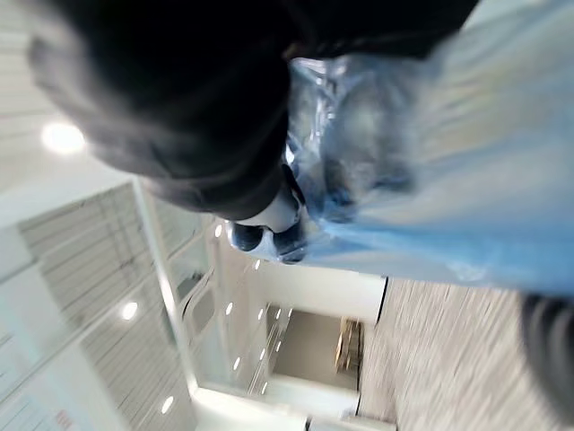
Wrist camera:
Prompt: Distance of the spot at pixel (x=458, y=339) from the lens?
Response: In this image, the depth of the spot at pixel (x=458, y=339) is roughly 68.6 inches.

Prompt: Distance of the spot at pixel (x=326, y=33) from the lens?
Response: In this image, the depth of the spot at pixel (x=326, y=33) is roughly 4.9 inches.

Prompt: Distance of the spot at pixel (x=529, y=234) from the lens?
Response: In this image, the depth of the spot at pixel (x=529, y=234) is roughly 4.3 inches.

Prompt: Distance of the spot at pixel (x=389, y=101) from the lens?
Response: In this image, the depth of the spot at pixel (x=389, y=101) is roughly 4.6 inches.

